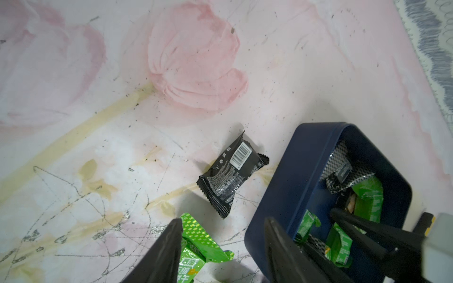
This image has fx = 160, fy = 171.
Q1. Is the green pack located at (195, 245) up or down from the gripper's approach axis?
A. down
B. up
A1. A.

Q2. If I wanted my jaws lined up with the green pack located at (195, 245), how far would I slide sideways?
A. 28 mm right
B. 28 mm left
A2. B.

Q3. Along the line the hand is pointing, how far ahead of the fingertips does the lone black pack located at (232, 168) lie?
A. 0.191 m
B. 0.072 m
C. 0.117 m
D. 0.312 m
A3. B.

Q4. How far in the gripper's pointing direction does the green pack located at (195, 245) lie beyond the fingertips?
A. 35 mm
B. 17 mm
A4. A.

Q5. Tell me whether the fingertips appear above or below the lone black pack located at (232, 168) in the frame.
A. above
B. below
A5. B.

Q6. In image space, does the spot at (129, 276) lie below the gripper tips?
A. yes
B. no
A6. A.

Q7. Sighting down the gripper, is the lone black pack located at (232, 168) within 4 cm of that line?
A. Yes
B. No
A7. A.

